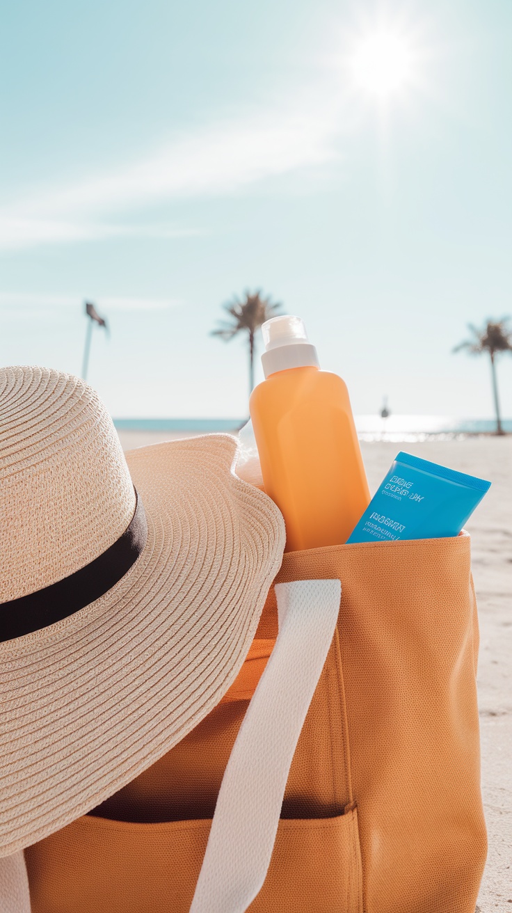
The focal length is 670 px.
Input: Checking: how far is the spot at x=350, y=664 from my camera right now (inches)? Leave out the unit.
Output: 16.9
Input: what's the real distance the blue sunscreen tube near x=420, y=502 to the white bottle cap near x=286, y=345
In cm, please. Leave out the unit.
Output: 13.5
